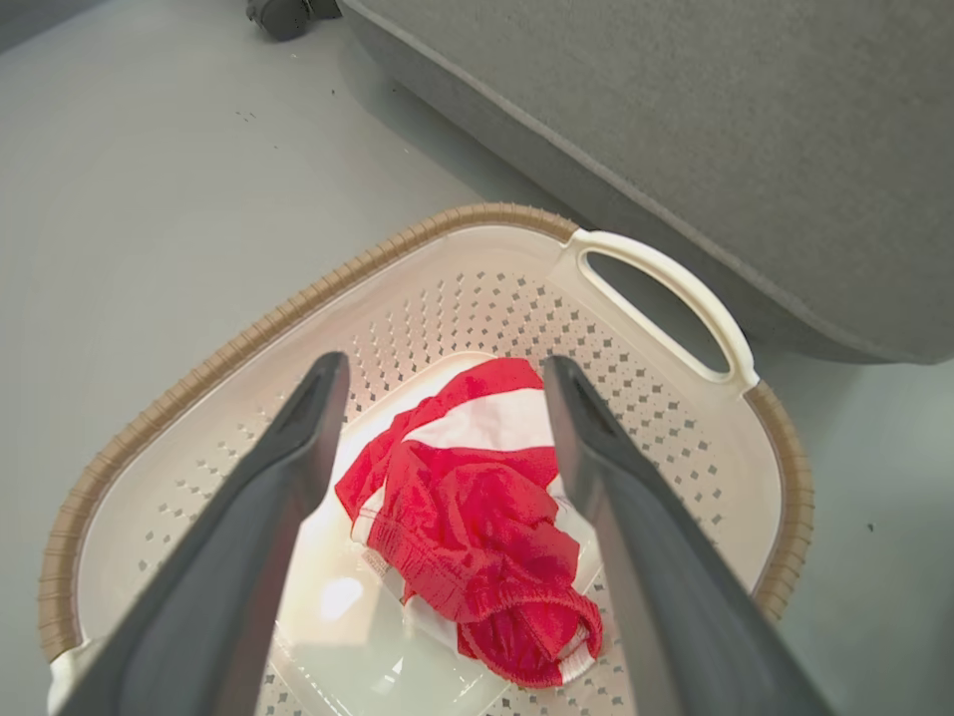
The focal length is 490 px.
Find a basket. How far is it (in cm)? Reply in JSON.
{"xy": [192, 383], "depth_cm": 21.1}
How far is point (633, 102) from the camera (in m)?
0.275
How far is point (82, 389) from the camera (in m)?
0.357
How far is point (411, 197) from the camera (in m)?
0.449
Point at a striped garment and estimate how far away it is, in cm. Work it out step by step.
Position in the image: (483, 508)
Edge pixels: (429, 397), (498, 675)
Size in the image = √((498 - 429)² + (675 - 397)²) = 286 px
Real size ≈ 16.3 cm
Distance = focal length × real size / size in the image = 490 × 16.3 / 286 = 27.9 cm
